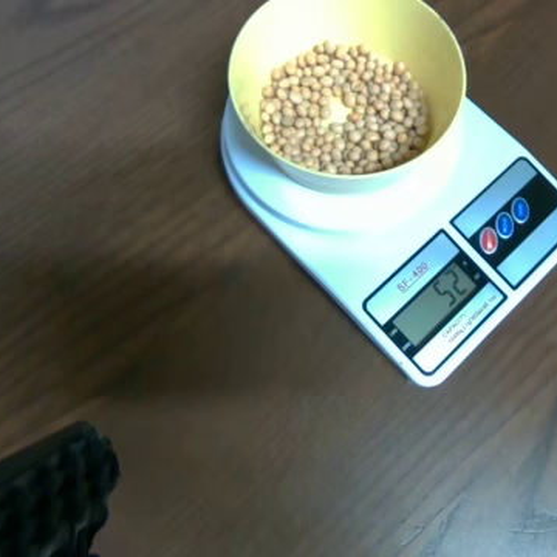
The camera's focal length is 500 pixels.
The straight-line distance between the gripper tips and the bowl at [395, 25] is 10.2 in.
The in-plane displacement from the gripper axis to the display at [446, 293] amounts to 2.1 in to the right and 2.4 in down.
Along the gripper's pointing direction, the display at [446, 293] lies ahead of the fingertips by 7.2 in.
